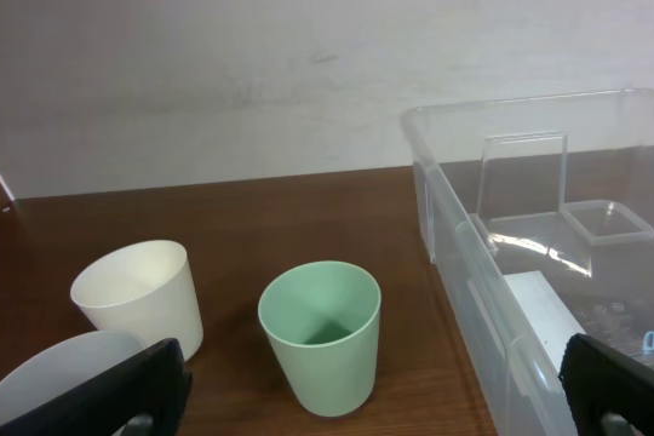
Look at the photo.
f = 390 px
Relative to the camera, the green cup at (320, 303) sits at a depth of 11.4 in.
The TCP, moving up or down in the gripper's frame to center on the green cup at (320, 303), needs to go 4.4 in down.
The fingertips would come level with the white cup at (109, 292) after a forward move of 7.0 in.
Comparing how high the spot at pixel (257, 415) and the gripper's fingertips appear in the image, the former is lower.
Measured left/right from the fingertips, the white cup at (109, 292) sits 8.3 in to the left.
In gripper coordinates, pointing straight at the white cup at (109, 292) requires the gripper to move down.
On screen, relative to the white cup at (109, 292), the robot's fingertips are lower.
